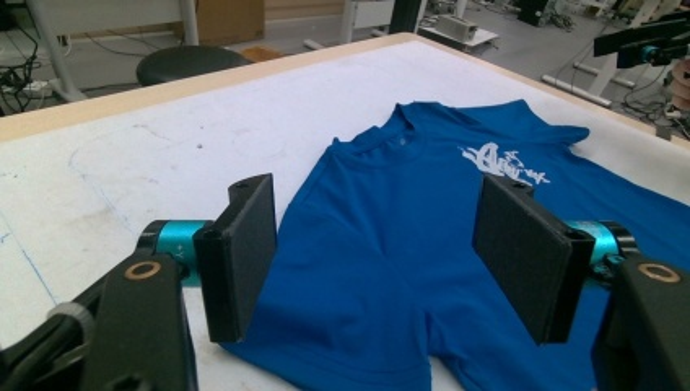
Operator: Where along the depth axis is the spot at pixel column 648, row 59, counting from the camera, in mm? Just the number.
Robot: 425
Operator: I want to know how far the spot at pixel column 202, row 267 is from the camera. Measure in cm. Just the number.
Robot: 7.3
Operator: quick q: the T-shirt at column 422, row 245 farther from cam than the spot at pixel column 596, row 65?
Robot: No.
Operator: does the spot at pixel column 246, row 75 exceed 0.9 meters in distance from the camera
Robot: No.
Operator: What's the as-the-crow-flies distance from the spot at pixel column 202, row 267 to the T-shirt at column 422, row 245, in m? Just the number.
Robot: 0.218
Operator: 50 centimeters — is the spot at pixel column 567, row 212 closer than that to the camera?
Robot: Yes.
